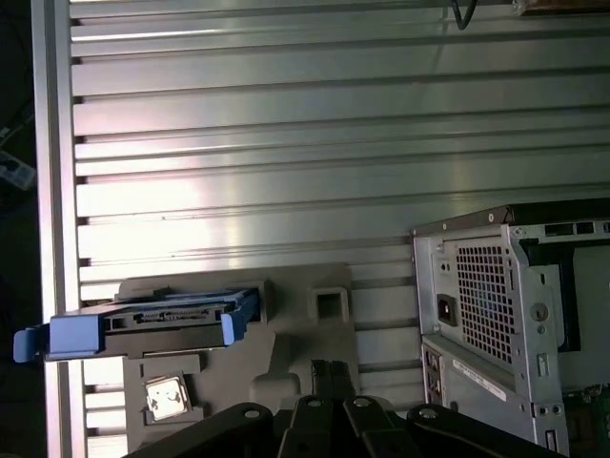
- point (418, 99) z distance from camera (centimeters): 37.5
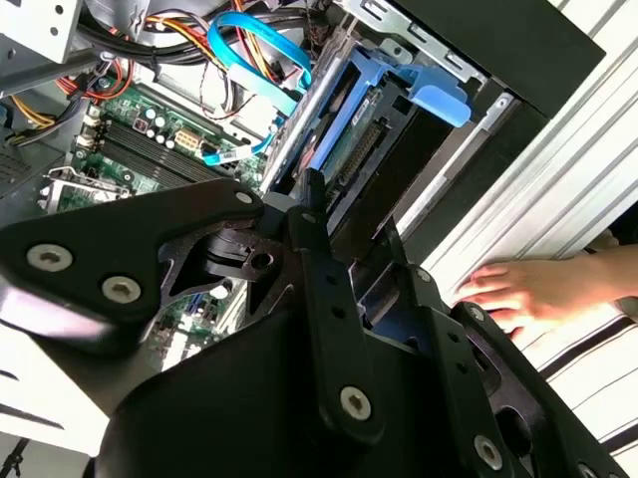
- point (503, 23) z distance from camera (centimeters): 17.2
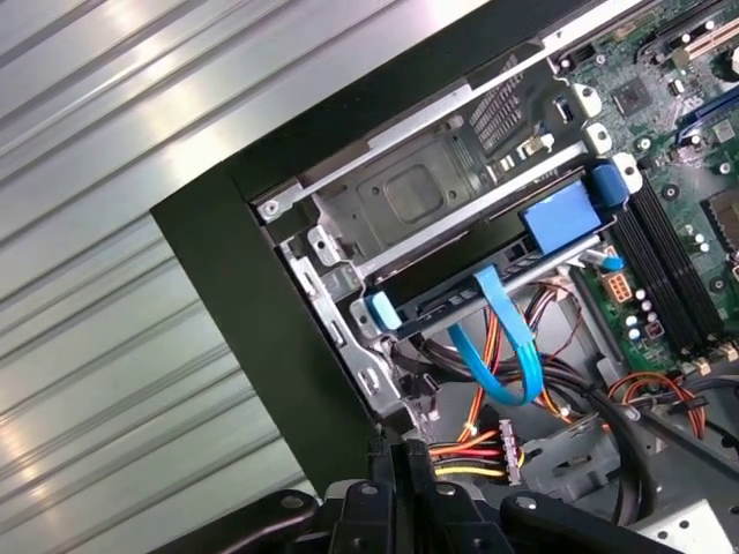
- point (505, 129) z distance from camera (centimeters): 26.4
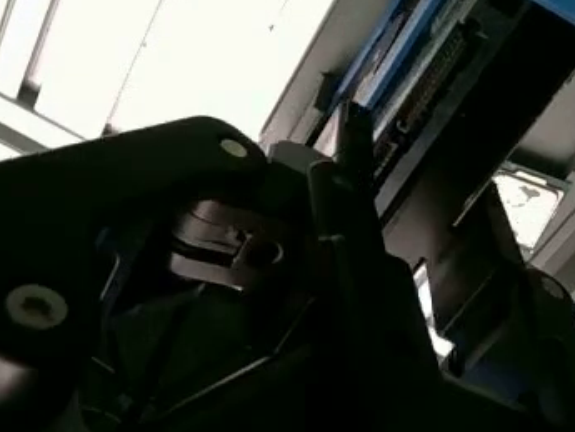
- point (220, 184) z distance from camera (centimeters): 10.5
